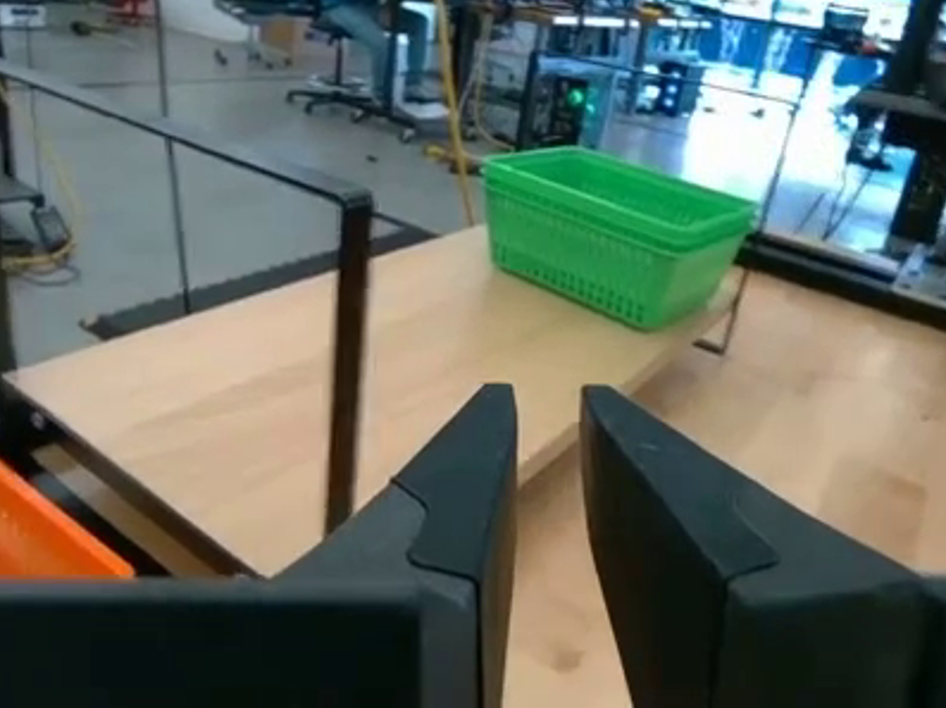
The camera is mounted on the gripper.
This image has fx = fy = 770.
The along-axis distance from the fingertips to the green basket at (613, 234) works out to 35 cm.
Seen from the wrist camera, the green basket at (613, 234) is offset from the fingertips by 7 cm right.
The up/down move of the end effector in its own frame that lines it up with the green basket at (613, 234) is 7 cm down.
